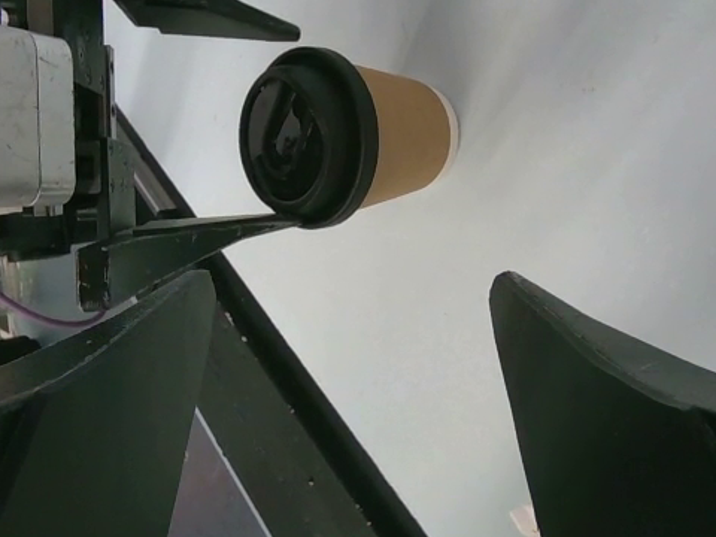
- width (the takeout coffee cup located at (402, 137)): 11 centimeters.
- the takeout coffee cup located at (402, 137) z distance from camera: 28 centimeters.
